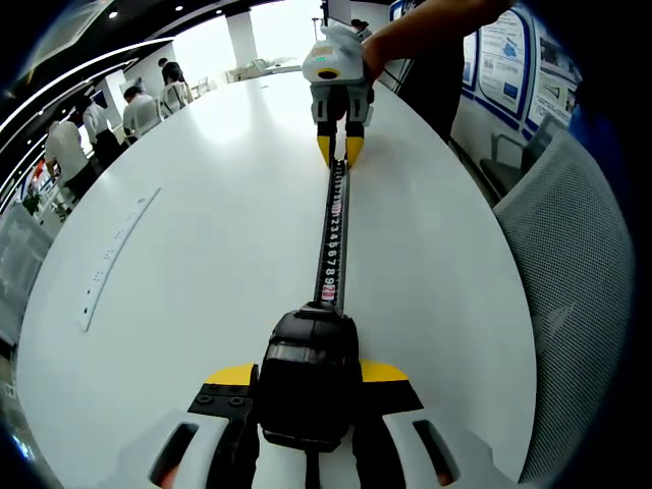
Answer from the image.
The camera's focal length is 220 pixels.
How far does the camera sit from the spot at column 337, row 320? Around 10.2 cm
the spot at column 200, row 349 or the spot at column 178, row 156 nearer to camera The spot at column 200, row 349
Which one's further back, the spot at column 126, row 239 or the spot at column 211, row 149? The spot at column 211, row 149
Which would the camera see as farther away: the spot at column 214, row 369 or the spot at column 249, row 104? The spot at column 249, row 104
